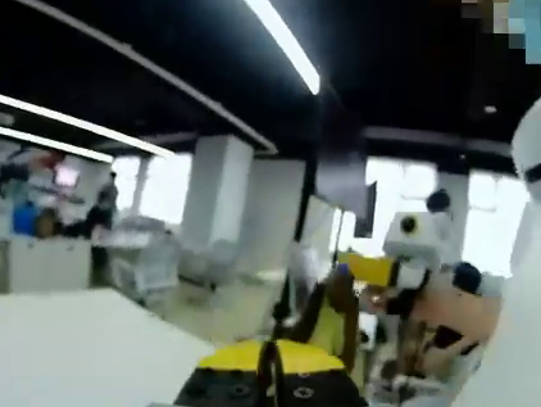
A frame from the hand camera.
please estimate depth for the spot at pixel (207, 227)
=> Estimated at 170 in.
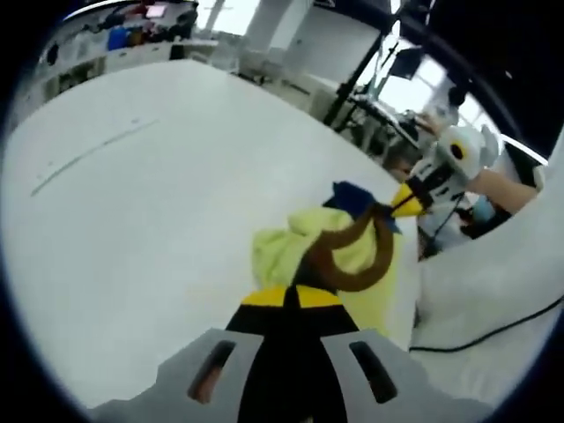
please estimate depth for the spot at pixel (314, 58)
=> Estimated at 137 in.
